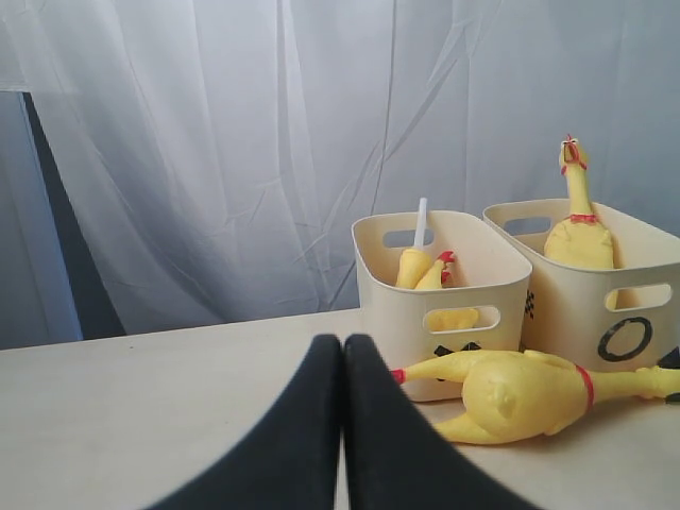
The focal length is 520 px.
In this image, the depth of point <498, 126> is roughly 87 cm.
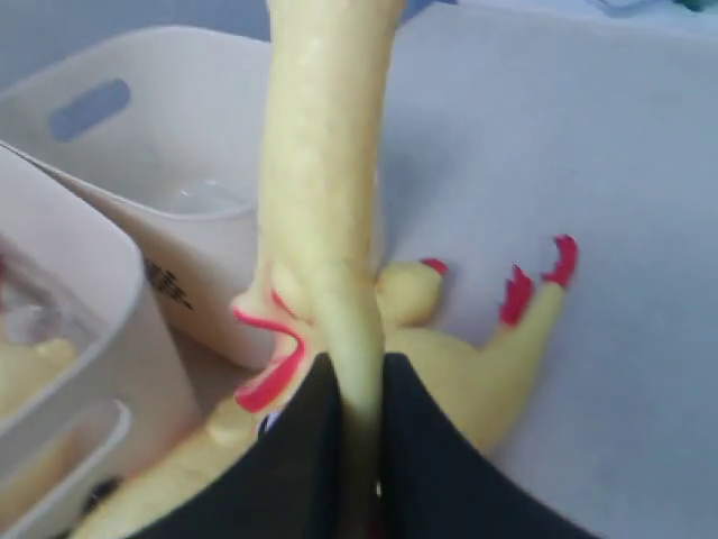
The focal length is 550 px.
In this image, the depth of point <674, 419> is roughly 33 cm.
